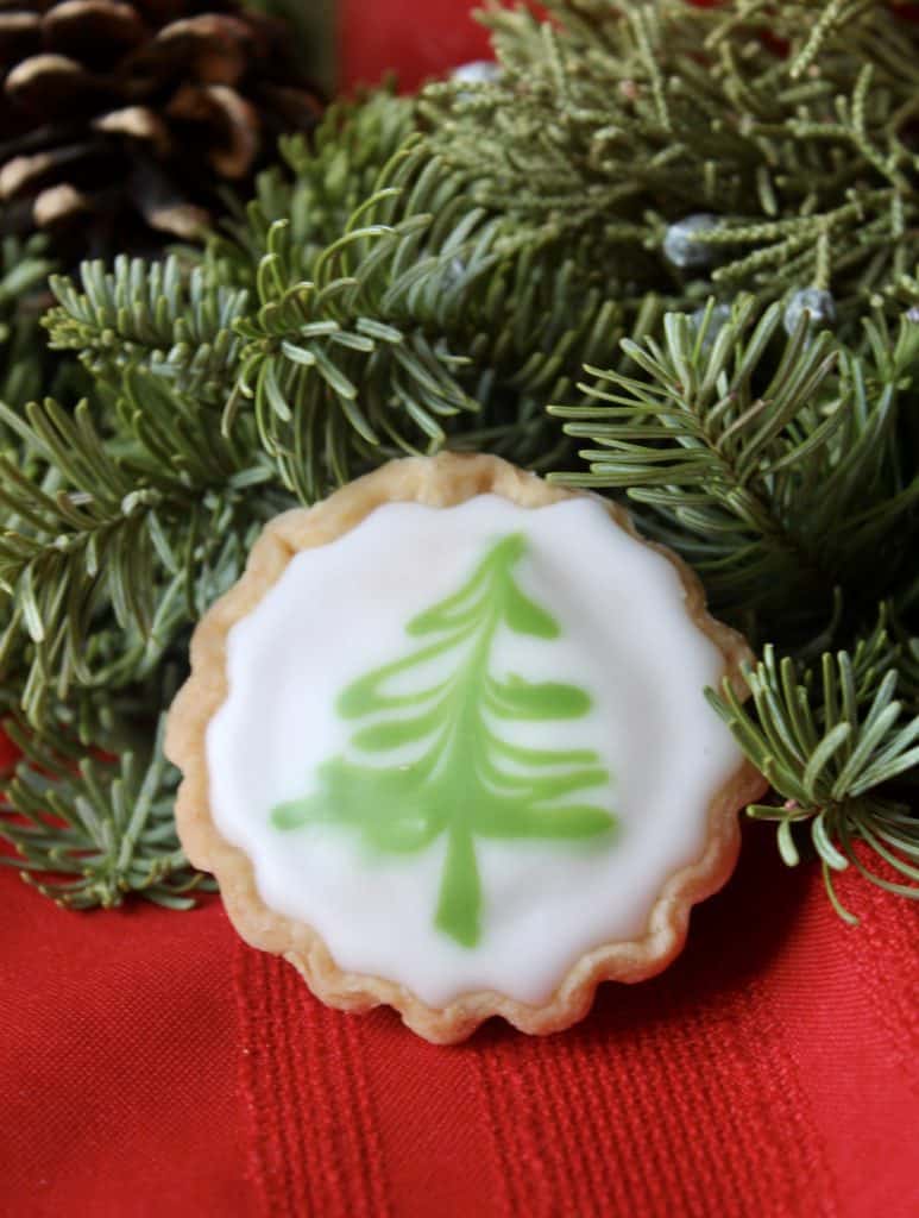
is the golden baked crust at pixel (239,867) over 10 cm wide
no
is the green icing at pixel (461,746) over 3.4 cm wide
yes
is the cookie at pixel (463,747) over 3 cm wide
yes
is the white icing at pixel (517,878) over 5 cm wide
yes
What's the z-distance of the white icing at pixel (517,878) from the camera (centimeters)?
approximately 23 cm
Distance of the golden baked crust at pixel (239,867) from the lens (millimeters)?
approximately 242 mm
